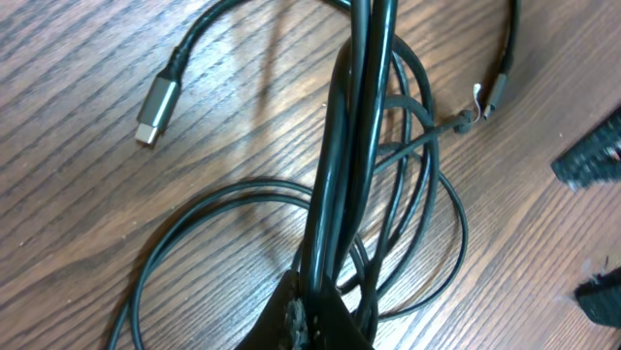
By my estimate, point (x=557, y=331) is 26 centimeters from the camera.
By my estimate, point (x=89, y=37) is 13 centimeters from the camera.
By my estimate, point (x=154, y=252) is 14 centimeters from the camera.
